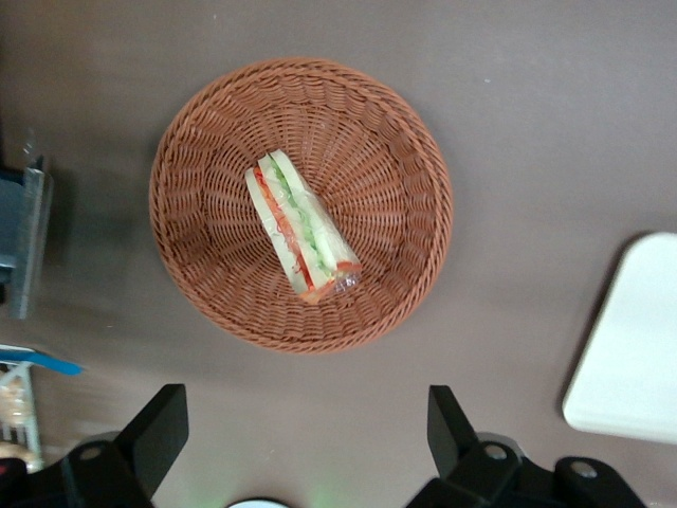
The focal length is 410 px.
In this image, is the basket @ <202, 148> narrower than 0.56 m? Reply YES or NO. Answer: YES
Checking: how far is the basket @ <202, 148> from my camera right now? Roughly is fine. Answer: Around 0.40 m.
